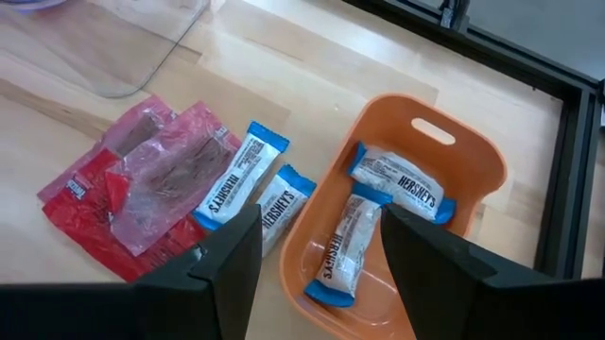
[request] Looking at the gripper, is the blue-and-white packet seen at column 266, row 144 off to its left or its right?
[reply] left
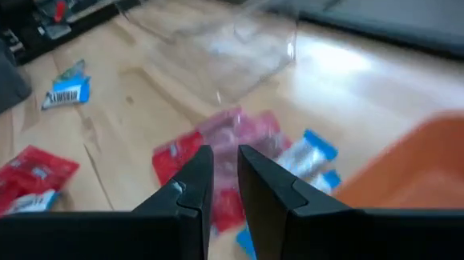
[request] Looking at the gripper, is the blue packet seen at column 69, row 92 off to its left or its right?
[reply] left
